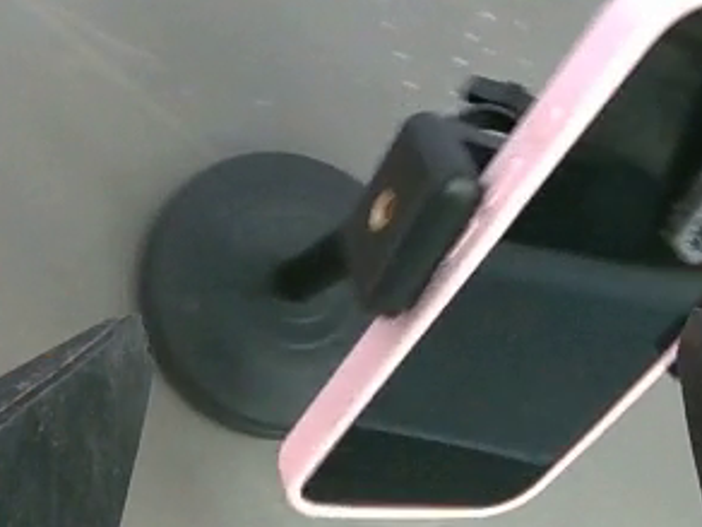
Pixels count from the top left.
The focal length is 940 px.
From the viewpoint of this photo, pixel <679, 323> is 7.9 inches away.
Measured from the camera, pixel <198, 369> is 13.4 inches away.
Of pixel <304, 34> and pixel <42, 160>, the camera is closer to pixel <42, 160>.
